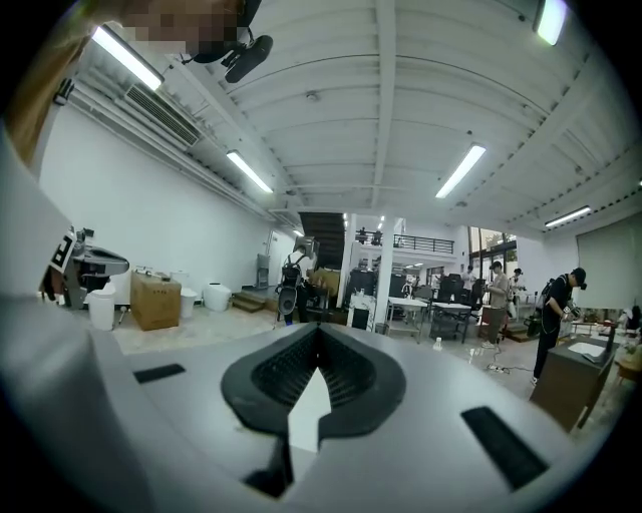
[request] I'd like to know the distance between the spot at pixel (281,157) and the spot at pixel (447,218). Report lengths in metres. Return JSON.
[reply] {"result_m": 3.41}
[request] What distance is the spot at pixel (237,250) from the camera at in metres? Return JSON.
[reply] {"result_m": 3.52}
[request] How big is the depth gap between the spot at pixel (266,299) and the spot at pixel (309,150) in metres? Return JSON.
[reply] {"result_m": 1.43}
